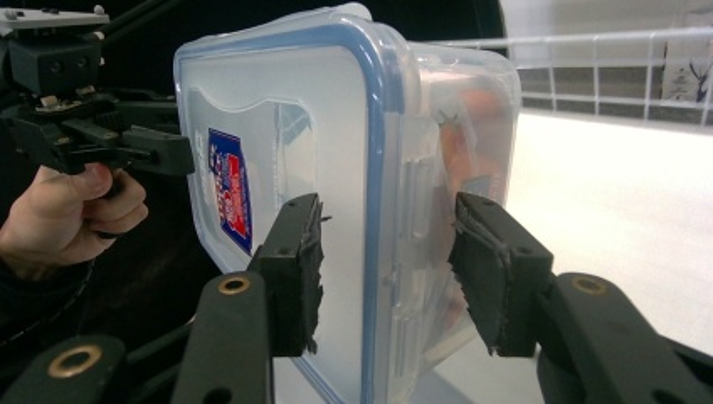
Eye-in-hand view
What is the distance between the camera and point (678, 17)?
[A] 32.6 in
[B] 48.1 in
B
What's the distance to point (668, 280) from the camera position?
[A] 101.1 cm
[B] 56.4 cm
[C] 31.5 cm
C
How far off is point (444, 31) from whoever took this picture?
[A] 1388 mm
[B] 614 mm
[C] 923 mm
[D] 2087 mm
A
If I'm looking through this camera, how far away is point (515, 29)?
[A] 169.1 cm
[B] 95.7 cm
A
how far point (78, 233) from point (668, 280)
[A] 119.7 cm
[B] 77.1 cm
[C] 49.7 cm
C
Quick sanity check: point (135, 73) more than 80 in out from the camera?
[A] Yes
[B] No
B
